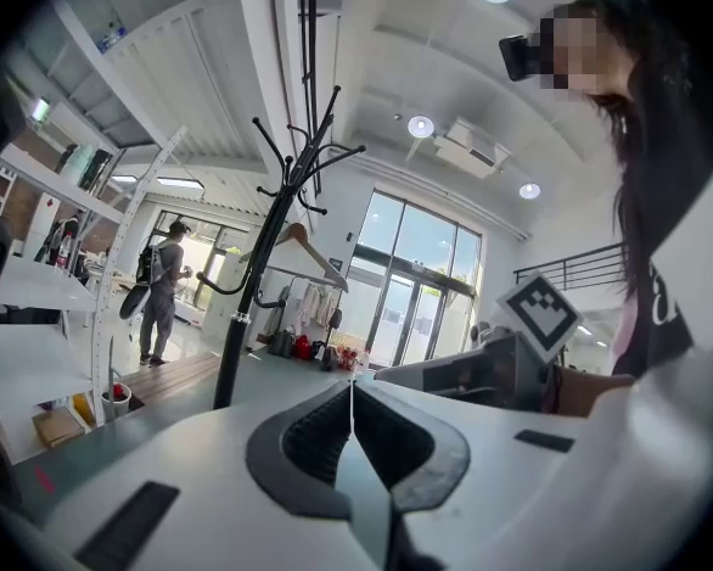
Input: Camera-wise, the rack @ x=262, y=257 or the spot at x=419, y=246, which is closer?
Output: the rack @ x=262, y=257
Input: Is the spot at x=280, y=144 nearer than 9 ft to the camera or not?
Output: yes
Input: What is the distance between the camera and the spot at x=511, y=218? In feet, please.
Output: 14.5 ft
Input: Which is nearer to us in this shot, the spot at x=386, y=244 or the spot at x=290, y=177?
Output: the spot at x=290, y=177
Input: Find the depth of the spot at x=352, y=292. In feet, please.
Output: 13.1 ft
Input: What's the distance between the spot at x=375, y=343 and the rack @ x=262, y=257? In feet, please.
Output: 12.7 ft
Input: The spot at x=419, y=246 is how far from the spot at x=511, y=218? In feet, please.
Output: 10.6 ft
